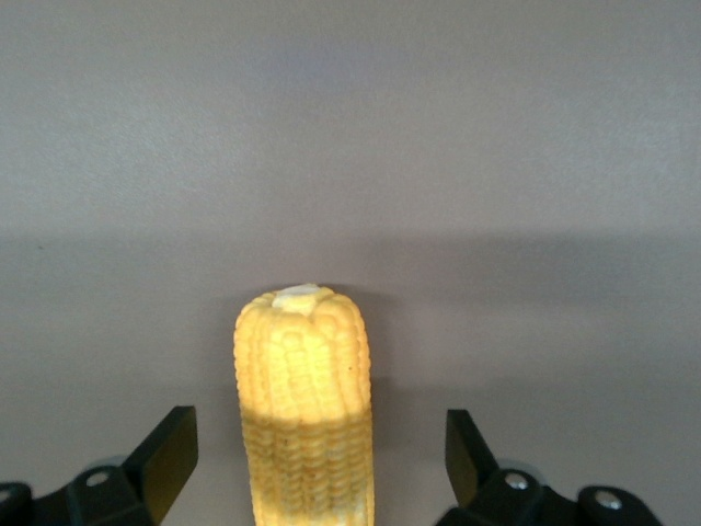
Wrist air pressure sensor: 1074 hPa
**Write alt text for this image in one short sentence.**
A partly lit piece of yellow corn on the cob sits between two black gripper fingers against a grey background.

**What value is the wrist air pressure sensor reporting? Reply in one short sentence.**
The wrist air pressure sensor reads 1074 hPa.

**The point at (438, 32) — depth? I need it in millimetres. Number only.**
163

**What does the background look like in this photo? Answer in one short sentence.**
It is a plain, smooth grey surface with soft bands of light and shadow.

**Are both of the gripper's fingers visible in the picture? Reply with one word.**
Yes

